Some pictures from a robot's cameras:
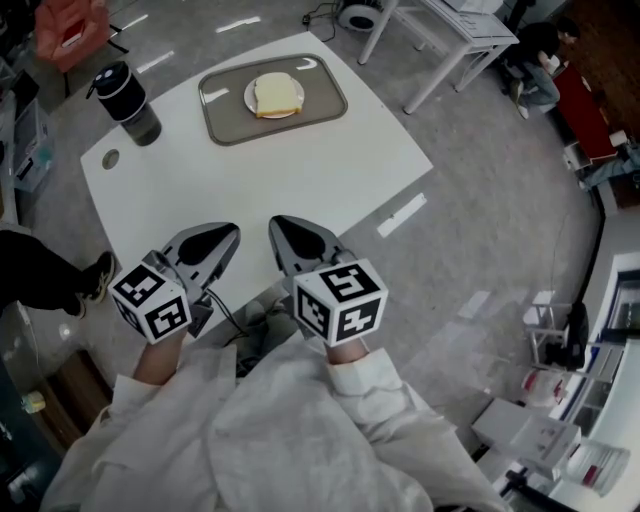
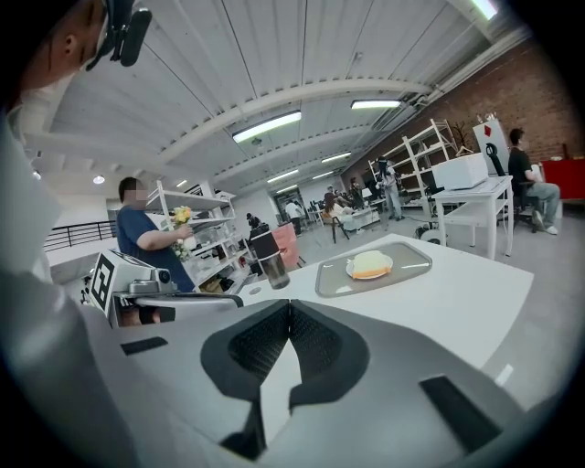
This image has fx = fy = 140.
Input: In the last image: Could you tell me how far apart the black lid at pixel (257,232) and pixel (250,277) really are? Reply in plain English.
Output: Around 258 centimetres, point to point.
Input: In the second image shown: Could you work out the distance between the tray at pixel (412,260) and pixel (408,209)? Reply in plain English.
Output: They're about 492 centimetres apart.
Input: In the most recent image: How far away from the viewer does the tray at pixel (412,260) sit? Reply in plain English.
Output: That's 42 centimetres.
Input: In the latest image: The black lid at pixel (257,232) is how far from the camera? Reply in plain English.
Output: 53 centimetres.
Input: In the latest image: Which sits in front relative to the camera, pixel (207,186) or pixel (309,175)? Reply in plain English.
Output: Pixel (207,186) is closer to the camera.
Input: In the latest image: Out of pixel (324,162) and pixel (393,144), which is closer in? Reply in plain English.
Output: Pixel (393,144), I think.
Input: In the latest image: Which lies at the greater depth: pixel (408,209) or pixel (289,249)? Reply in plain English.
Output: That's pixel (408,209).
